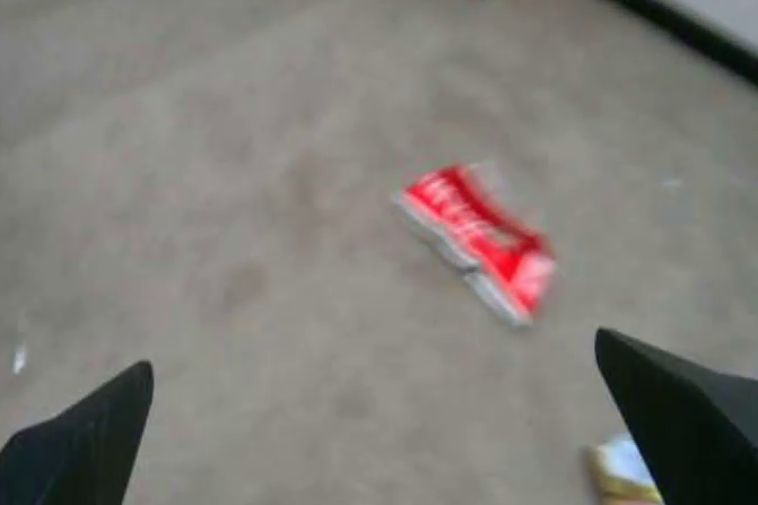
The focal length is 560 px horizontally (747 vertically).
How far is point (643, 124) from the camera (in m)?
0.865
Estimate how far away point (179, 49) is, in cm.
67.5
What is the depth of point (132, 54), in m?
0.644
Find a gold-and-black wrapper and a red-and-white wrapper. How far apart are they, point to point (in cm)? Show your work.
Gold-and-black wrapper: pixel (632, 480), depth ≈ 45.3 cm
Red-and-white wrapper: pixel (479, 236), depth ≈ 57.0 cm
Difference across the image ≈ 18.5 cm
Depth difference = 57.0 − 45.3 = 11.7 cm
Distance = √(difference across the image² + depth difference²) = √(18.5² + 11.7²) = 21.9 cm
